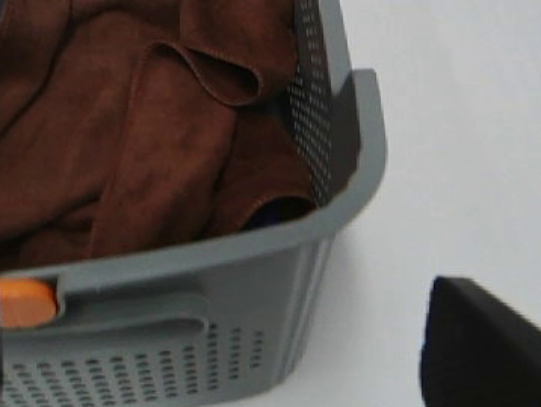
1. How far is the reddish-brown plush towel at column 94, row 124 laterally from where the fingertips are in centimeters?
Left: 5.7 cm.
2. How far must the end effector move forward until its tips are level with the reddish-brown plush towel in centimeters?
Approx. 26.7 cm.
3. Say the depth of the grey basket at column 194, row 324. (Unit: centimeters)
Approx. 29.0 cm.
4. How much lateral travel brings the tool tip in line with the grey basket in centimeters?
Left: 0.4 cm.
